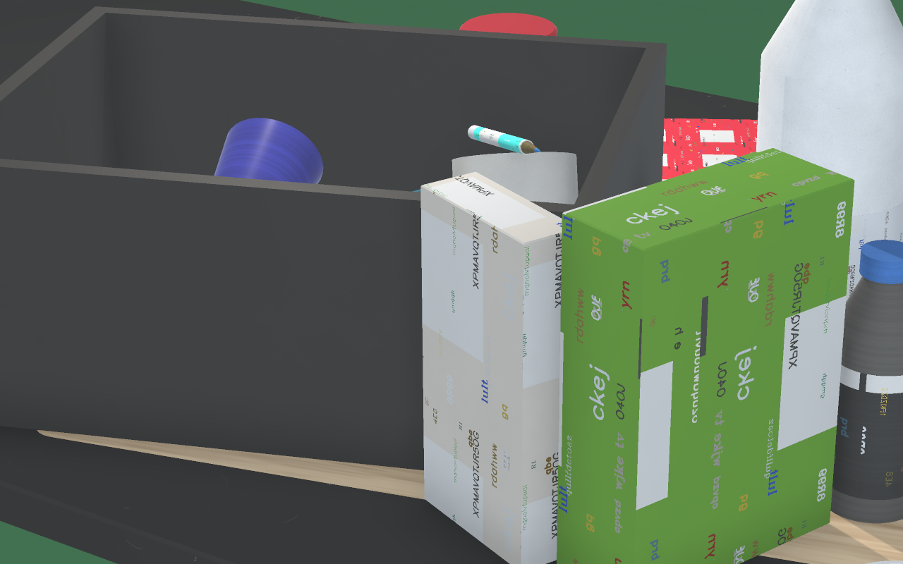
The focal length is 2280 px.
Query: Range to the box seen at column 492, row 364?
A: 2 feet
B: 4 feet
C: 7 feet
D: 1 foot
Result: B
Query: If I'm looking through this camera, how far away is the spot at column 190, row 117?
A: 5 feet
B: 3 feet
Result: A
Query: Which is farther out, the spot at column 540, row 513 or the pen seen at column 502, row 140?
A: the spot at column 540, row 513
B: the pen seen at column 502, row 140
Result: B
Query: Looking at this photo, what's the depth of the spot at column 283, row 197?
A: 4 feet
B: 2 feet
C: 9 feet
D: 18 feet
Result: A
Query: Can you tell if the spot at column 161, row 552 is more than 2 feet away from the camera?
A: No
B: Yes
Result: B
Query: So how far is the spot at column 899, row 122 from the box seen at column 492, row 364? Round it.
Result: 1 foot.
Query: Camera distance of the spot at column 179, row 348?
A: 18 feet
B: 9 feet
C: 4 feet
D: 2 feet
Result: C
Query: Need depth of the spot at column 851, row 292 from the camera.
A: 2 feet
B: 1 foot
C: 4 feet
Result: C
